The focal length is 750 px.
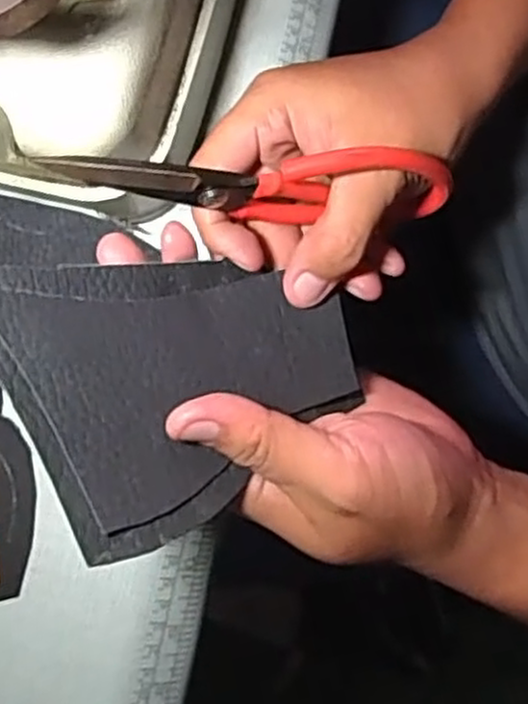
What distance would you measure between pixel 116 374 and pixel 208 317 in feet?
0.154

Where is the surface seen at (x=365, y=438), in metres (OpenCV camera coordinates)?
(0.038, 0.029, 0.294)

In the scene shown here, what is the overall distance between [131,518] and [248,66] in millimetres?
240

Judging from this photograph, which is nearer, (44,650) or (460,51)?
(460,51)

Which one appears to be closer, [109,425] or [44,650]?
[109,425]

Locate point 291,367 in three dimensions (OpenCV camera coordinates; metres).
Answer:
(0.011, 0.004, 0.325)

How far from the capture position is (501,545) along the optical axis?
0.326m

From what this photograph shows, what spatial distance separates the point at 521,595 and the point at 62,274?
221 millimetres

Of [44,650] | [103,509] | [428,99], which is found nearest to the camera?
[103,509]

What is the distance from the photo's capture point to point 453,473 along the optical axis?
31.6cm

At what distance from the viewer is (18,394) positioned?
0.887 feet

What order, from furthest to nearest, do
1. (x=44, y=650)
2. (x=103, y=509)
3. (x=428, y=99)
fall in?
(x=44, y=650) > (x=428, y=99) > (x=103, y=509)

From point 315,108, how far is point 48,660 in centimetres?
28.7

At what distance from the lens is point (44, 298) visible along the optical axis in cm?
28.2

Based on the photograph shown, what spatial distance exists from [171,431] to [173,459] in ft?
0.040

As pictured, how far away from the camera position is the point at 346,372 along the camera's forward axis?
1.084 ft

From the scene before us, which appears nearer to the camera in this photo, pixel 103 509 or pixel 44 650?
pixel 103 509

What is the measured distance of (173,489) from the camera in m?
0.285

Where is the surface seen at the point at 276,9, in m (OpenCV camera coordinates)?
(0.007, -0.190, 0.386)

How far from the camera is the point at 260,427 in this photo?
0.284 m

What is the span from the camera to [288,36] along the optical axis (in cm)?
38.9

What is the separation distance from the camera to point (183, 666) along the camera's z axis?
0.407 meters

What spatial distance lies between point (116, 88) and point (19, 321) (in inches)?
3.95
